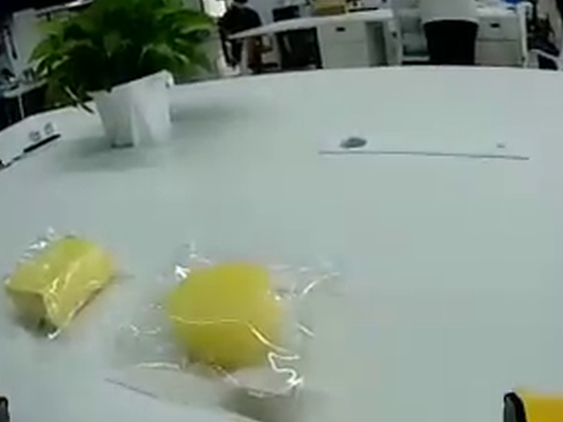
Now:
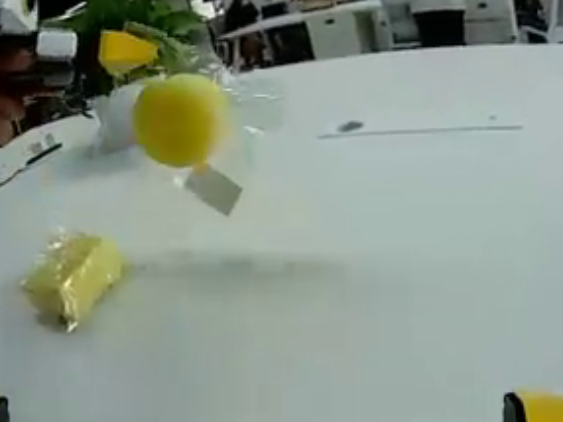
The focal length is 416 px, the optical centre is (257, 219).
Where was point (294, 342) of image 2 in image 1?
[278, 373]
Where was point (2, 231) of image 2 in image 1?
out of view
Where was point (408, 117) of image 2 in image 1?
[413, 138]
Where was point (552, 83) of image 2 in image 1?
[561, 113]
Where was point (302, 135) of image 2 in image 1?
[303, 148]
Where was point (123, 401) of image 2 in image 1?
[99, 418]
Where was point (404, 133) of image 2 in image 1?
[408, 154]
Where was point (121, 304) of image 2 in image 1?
[104, 314]
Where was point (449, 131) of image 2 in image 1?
[455, 156]
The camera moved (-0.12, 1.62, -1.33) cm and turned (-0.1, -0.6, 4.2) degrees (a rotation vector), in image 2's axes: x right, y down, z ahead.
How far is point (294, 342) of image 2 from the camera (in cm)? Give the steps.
In image 1: (278, 373)
Lens distortion: too large to triangulate
Depth by eye ~ 27.6 cm
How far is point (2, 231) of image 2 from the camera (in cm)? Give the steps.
In image 1: out of view, so can't triangulate
Depth by eye ~ 63.7 cm
